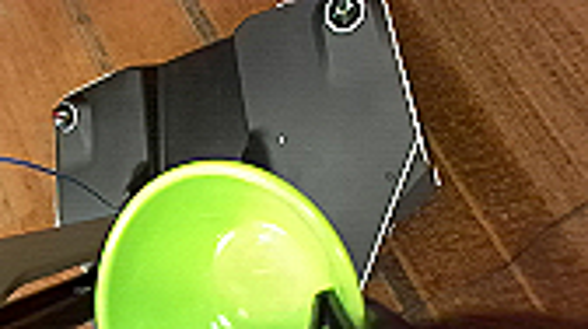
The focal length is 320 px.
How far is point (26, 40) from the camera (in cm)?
102.6
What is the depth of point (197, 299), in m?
0.158
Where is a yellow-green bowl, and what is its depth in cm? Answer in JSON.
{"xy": [222, 250], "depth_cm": 16.4}
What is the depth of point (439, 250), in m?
0.652
